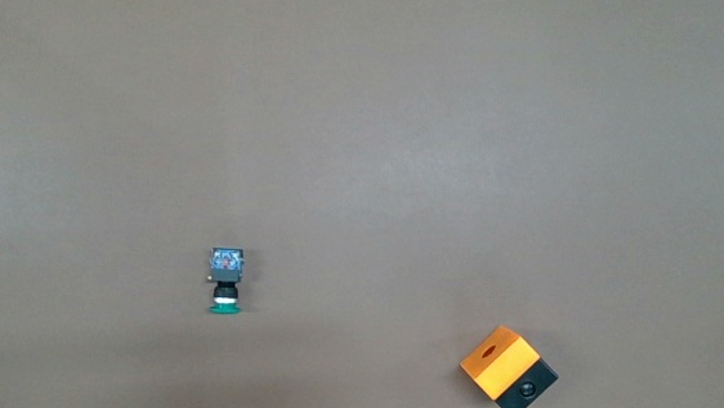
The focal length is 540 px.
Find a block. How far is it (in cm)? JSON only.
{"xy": [505, 365], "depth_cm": 59.3}
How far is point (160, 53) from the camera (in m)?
0.647
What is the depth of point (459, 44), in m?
0.642
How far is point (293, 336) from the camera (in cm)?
67.0
